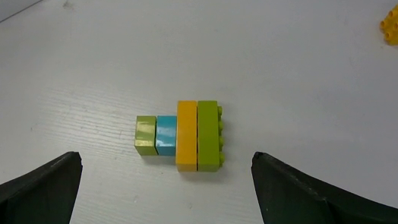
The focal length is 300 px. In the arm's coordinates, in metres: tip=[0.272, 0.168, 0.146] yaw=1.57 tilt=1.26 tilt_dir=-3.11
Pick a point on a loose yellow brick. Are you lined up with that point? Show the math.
Loose yellow brick: pixel (396, 22)
Where the gripper would land if lowered vertically: (182, 200)
Offset right in the image ≈ 0.228 m
Offset up in the image ≈ 0.172 m
Image right, in the arm's axes = (cos(yaw), sin(yaw)) = (cos(1.57), sin(1.57)) = (0.001, 1.000)
Image up, in the arm's axes = (-sin(yaw), cos(yaw)) = (-1.000, 0.001)
Move = offset right · image right + offset up · image up = 0.228 · (0.001, 1.000) + 0.172 · (-1.000, 0.001) = (-0.172, 0.228) m
Target = tip + move = (0.272, 0.168) + (-0.172, 0.228) = (0.100, 0.396) m
Length of the move = √((-0.172)² + 0.228²) = 0.286 m
Lined up (within 0.02 m)? 0.286 ≥ 0.02, so no
